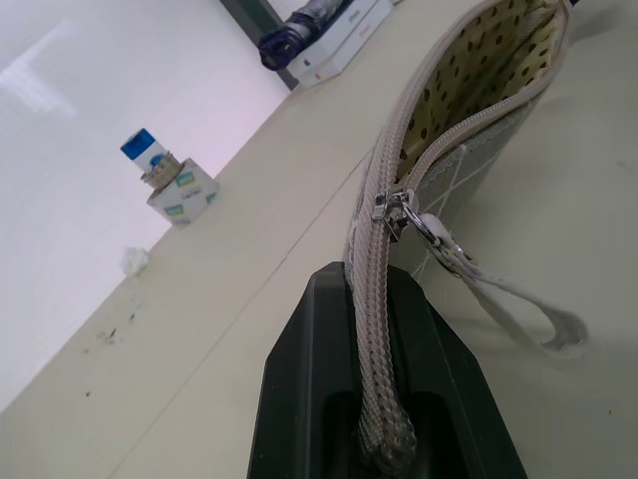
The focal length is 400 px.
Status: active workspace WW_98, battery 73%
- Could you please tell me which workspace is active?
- WW_98
- Estimate, in the real 3D scene, the distance from the point at (x=221, y=324) to the spot seen at (x=147, y=150). Tell me briefly.
- Somewhere around 31.3cm.
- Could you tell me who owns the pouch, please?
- I'm afraid the photo can't tell me who owns the pouch.
- In this picture, how far from the camera is the point at (x=373, y=313)? Answer in a sentence.
- It's 6.6cm away.
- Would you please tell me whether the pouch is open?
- Yes, it's open.
- How far back from the lens is the spot seen at (x=147, y=150)? Answer in a sentence.
- It's 51.7cm away.
- What distance separates the point at (x=221, y=324) from the camera? Answer in a sentence.
- The point at (x=221, y=324) sits about 31.6cm away.
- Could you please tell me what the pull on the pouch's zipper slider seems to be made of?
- Metal, with a fabric strap
